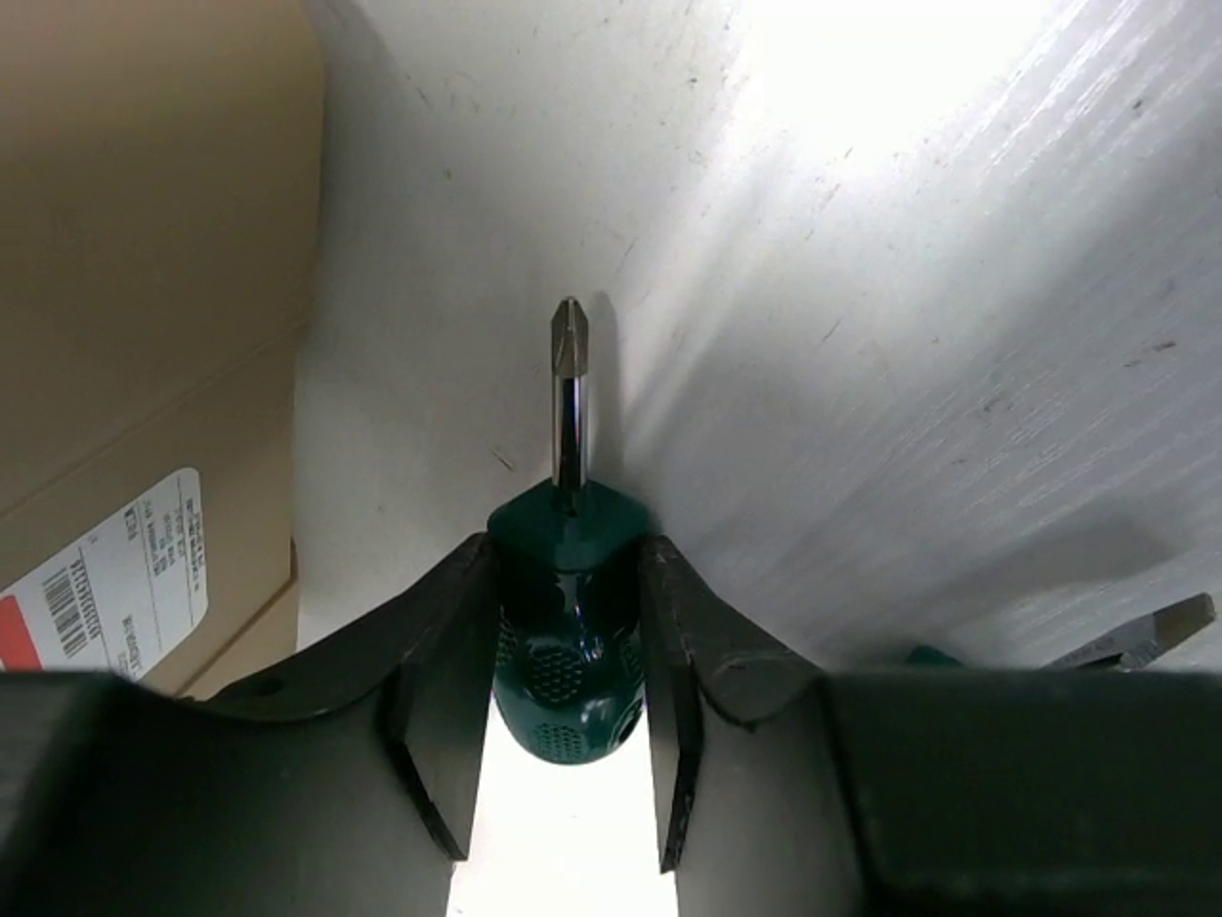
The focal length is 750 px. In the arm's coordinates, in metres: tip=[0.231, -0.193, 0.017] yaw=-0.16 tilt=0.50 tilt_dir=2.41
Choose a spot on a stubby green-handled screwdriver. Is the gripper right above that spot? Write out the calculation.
Stubby green-handled screwdriver: at (569, 682)
Where the gripper would land: (569, 550)
Error right in the picture ≈ 0.012 m
Error up in the picture ≈ -0.009 m
Picture right, in the arm's axes = (cos(yaw), sin(yaw)) = (cos(-0.16), sin(-0.16)) = (0.987, -0.159)
Picture up, in the arm's axes = (-sin(yaw), cos(yaw)) = (0.159, 0.987)
Move = error right * picture right + error up * picture up = 0.012 * (0.987, -0.159) + (-0.009) * (0.159, 0.987) = (0.010, -0.011) m
Target = tip + move = (0.231, -0.193) + (0.010, -0.011) = (0.241, -0.204) m
Length of the move = sqrt(0.010^2 + (-0.011)^2) = 0.015 m
Lined up (within 0.02 m)? 0.015 < 0.02, so yes
